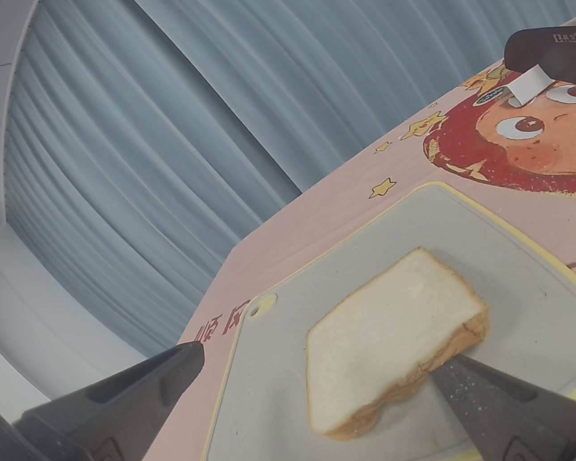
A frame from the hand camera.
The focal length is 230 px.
(1) I need the actual distance from the spot at pixel column 383, row 325 to the spot at pixel column 362, row 288, not the on-screen one.
(a) 0.07 meters (b) 0.13 meters (c) 0.04 meters (d) 0.26 meters
Solution: (c)
(2) What depth does the camera see the spot at pixel column 362, row 288 at?
(a) 0.30 meters (b) 0.14 meters
Solution: (b)
(3) Has the spot at pixel column 147, row 106 got more than 0.41 meters of space between it and the camera?
(a) No (b) Yes
Solution: (b)
(4) Where along the depth axis is the spot at pixel column 122, row 239, counting from the camera?
(a) 0.85 meters (b) 2.57 meters (c) 1.48 meters
Solution: (c)
(5) What's the camera depth reading for the spot at pixel column 394, row 362?
(a) 0.13 meters (b) 0.09 meters (c) 0.19 meters (d) 0.27 meters
Solution: (b)
